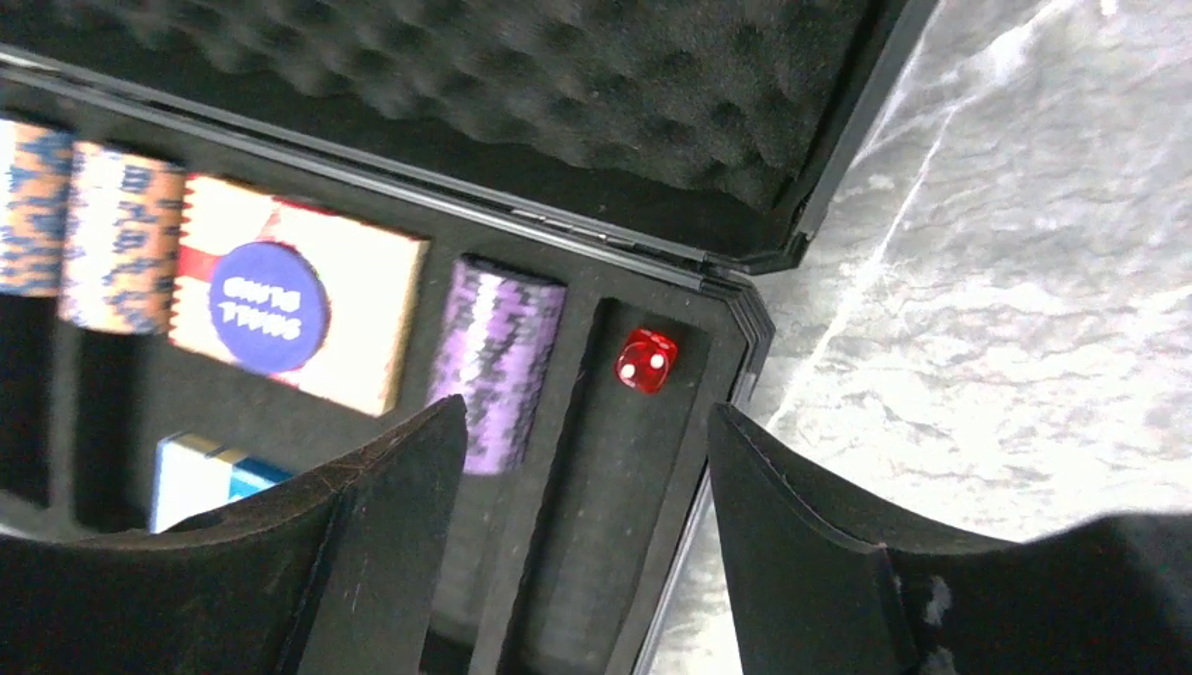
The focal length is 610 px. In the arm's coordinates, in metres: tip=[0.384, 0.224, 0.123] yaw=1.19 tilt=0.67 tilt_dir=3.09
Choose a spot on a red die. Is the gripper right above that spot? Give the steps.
Red die: pixel (647, 357)
Where the gripper would land: (638, 345)
Offset right in the image: about 0.003 m
Offset up in the image: about -0.004 m
Image right, in the arm's axes = (cos(yaw), sin(yaw)) = (cos(1.19), sin(1.19)) = (0.372, 0.928)
Image up, in the arm's axes = (-sin(yaw), cos(yaw)) = (-0.928, 0.372)
Move = offset right * image right + offset up * image up = 0.003 * (0.372, 0.928) + (-0.004) * (-0.928, 0.372) = (0.005, 0.001) m
New position = tip + move = (0.384, 0.224) + (0.005, 0.001) = (0.389, 0.225) m
Distance to move = sqrt(0.005^2 + 0.001^2) = 0.005 m
Lined up (within 0.02 m)? 0.005 < 0.02, so yes
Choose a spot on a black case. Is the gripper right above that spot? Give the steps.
Black case: pixel (568, 530)
Where the gripper would land: (638, 345)
Offset right in the image: about -0.031 m
Offset up in the image: about -0.082 m
Image right, in the arm's axes = (cos(yaw), sin(yaw)) = (cos(1.19), sin(1.19)) = (0.372, 0.928)
Image up, in the arm's axes = (-sin(yaw), cos(yaw)) = (-0.928, 0.372)
Move = offset right * image right + offset up * image up = -0.031 * (0.372, 0.928) + (-0.082) * (-0.928, 0.372) = (0.065, -0.059) m
New position = tip + move = (0.384, 0.224) + (0.065, -0.059) = (0.449, 0.165) m
Distance to move = sqrt(0.065^2 + (-0.059)^2) = 0.088 m
Lined up (within 0.02 m)? 0.088 >= 0.02, so no
